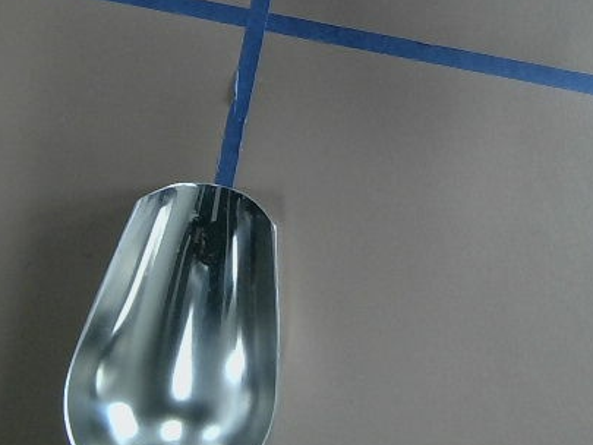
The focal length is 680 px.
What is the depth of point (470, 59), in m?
0.355
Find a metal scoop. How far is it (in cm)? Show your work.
Pixel: (172, 381)
Endpoints: (79, 342), (277, 342)
Size in the image = 277 − 79 = 198 px
True size ≈ 9.4 cm
Depth = focal length × true size / size in the image = 680 × 9.4 / 198 = 32.3 cm
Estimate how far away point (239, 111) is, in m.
0.354
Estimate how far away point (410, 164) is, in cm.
35.3
